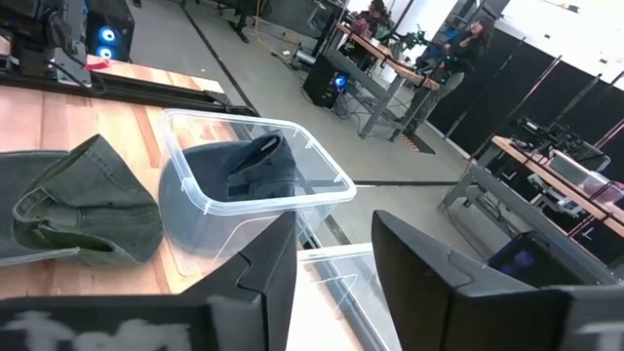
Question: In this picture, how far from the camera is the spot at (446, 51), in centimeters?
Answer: Depth: 348.6 centimeters.

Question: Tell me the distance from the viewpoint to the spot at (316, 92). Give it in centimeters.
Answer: Looks like 371.7 centimeters.

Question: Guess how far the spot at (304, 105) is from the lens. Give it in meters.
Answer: The depth is 3.584 meters.

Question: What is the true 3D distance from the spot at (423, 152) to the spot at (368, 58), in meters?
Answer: Close to 1.531 meters.

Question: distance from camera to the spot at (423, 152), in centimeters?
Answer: Maybe 431.0 centimeters.

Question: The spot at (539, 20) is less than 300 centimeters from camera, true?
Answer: no

